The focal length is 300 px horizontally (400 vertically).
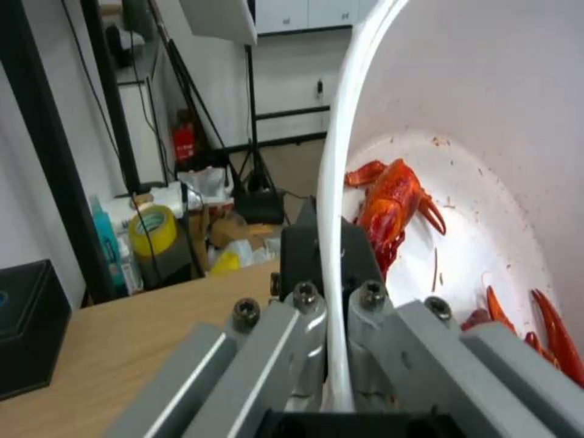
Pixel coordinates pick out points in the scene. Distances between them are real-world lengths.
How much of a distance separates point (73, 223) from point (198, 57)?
2135 millimetres

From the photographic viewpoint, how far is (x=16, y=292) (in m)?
0.446

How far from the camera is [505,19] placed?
177 millimetres

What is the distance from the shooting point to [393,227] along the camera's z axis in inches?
7.21

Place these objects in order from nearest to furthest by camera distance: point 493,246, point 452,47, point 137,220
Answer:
1. point 452,47
2. point 493,246
3. point 137,220

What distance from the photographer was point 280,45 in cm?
254.9

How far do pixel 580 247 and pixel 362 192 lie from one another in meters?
0.148

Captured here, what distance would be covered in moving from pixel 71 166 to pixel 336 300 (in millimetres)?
672

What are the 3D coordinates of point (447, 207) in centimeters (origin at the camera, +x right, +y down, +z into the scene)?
(11.7, -0.7, 22.1)

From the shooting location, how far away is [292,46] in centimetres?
257.9

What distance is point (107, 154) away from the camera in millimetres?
1136

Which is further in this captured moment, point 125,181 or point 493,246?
point 125,181

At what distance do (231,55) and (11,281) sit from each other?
92.47 inches

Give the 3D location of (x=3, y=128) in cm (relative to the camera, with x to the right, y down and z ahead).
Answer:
(-55.5, -13.1, 55.7)

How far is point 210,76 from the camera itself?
254.1 centimetres

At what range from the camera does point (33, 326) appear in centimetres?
43.1

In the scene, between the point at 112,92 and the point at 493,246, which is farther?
the point at 112,92

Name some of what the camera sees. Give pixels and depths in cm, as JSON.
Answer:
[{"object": "whole red crayfish", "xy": [389, 202], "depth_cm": 18.4}]
